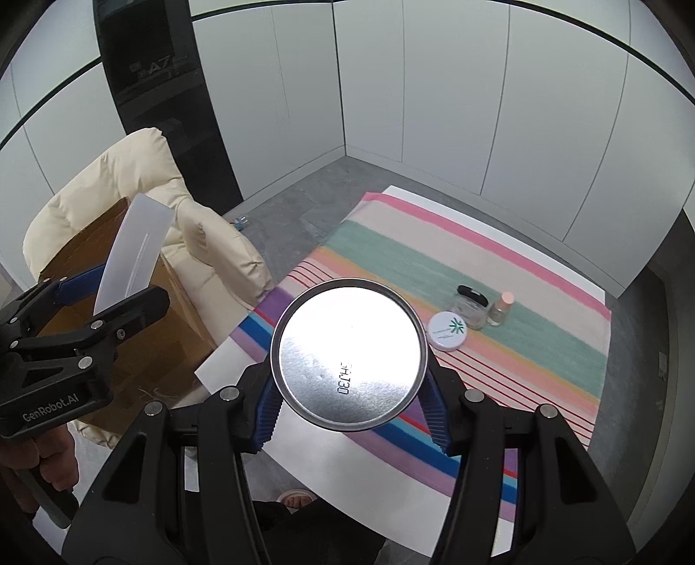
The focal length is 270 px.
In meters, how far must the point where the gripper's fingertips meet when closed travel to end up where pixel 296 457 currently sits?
0.236

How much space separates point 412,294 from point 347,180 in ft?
3.820

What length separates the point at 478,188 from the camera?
1128 millimetres

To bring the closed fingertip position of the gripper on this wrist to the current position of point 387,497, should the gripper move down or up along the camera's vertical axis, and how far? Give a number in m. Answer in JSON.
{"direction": "down", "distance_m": 0.220}

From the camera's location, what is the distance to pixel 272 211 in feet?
4.280

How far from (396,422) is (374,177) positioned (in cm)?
134.4

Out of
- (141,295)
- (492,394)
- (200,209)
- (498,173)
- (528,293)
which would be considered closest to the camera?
(141,295)

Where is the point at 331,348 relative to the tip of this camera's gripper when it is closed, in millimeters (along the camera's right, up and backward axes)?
(-7, 10, 39)

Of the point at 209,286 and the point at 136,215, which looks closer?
the point at 136,215

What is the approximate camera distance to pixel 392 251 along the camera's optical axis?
1.486 feet

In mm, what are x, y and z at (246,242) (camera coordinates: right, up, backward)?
(-165, 50, -407)

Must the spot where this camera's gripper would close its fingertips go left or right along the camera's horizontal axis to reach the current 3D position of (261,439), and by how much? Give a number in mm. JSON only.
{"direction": "left", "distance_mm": 28}

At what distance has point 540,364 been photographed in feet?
0.987

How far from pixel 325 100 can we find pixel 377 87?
1.004ft

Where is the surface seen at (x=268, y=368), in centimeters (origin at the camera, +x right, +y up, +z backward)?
(-3.0, -3.6, -9.2)

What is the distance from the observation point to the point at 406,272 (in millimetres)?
424

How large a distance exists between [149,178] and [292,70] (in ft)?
3.084

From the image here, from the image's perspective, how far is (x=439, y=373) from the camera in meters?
0.089

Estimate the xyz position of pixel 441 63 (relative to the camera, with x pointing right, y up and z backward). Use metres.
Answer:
(0.391, 0.881, -0.819)

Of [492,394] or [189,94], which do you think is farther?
[189,94]

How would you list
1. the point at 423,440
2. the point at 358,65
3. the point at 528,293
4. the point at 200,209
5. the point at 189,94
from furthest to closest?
the point at 358,65 > the point at 189,94 > the point at 200,209 > the point at 528,293 > the point at 423,440

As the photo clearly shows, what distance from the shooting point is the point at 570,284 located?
14.83 inches

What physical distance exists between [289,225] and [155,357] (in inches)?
39.48

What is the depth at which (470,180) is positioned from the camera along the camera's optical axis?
113.1 cm

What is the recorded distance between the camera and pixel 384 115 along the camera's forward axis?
122.1 centimetres

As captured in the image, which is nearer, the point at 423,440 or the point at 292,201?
the point at 423,440

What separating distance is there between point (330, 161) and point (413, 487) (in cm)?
164.5
